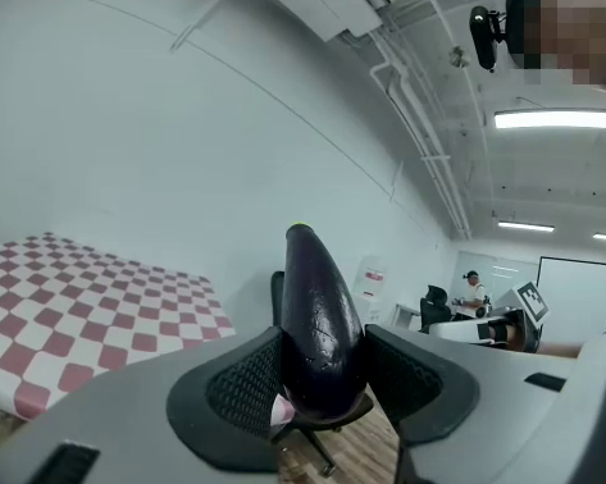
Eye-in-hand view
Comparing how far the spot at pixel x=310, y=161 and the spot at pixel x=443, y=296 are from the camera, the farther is the spot at pixel x=443, y=296.
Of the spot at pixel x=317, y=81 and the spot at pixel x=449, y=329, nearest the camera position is the spot at pixel x=449, y=329.
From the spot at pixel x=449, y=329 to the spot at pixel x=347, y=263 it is 1.82 m.
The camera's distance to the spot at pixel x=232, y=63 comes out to 1.00 m.
